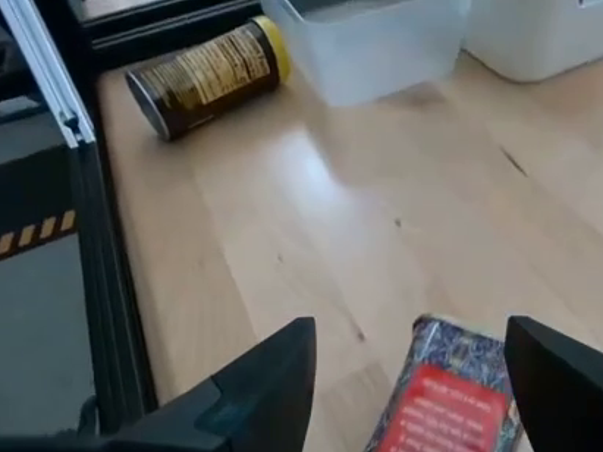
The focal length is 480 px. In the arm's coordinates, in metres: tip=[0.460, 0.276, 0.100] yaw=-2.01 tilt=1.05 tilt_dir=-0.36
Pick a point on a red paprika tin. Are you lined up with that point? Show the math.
Red paprika tin: at (429, 433)
Where the gripper would land, going straight down: (426, 402)
Offset right in the picture: about 0.000 m
Offset up in the picture: about -0.009 m
Picture right, in the arm's axes = (cos(yaw), sin(yaw)) = (cos(-2.01), sin(-2.01)) = (-0.425, -0.905)
Picture up, in the arm's axes = (-sin(yaw), cos(yaw)) = (0.905, -0.425)
Move = offset right * picture right + offset up * picture up = 0.000 * (-0.425, -0.905) + (-0.009) * (0.905, -0.425) = (-0.008, 0.004) m
Goal = tip + move = (0.460, 0.276) + (-0.008, 0.004) = (0.452, 0.280) m
Distance to move = sqrt((-0.008)^2 + 0.004^2) = 0.009 m
Lined up (within 0.02 m)? 0.009 < 0.02, so yes
